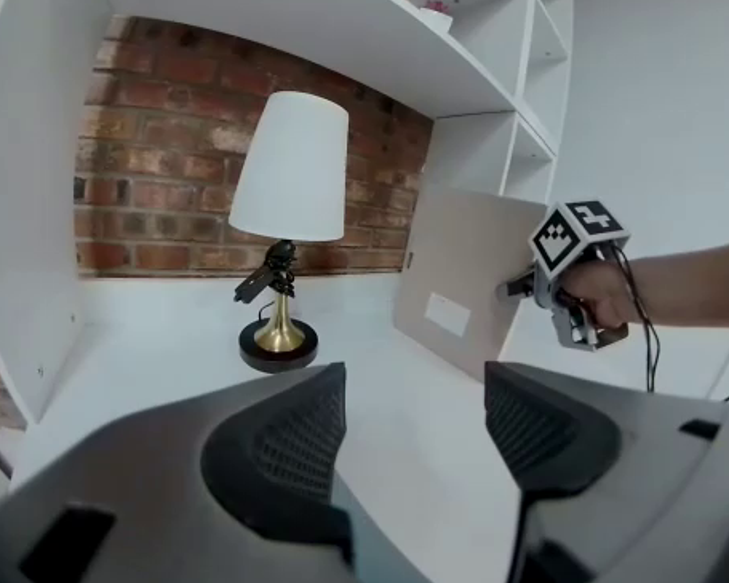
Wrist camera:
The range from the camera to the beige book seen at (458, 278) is 16.5 in.
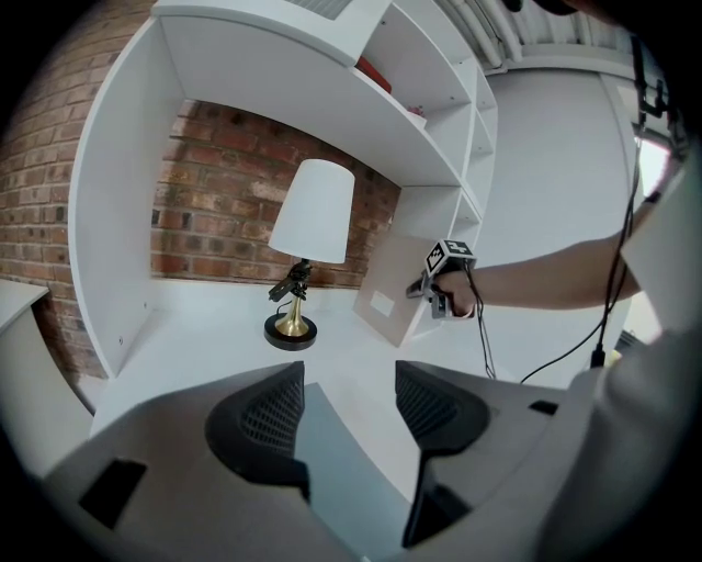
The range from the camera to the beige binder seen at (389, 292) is 19.9 in.
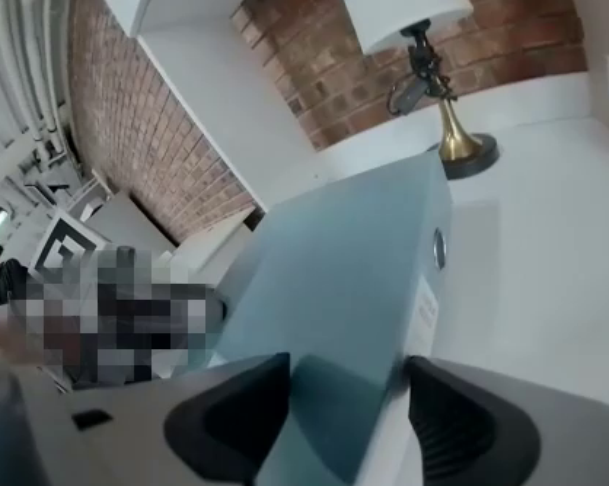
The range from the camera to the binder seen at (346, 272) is 4.4 in.
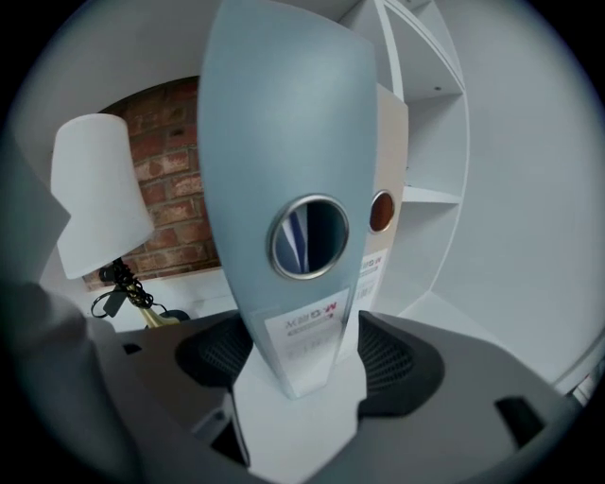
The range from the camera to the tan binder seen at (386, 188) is 3.2 in.
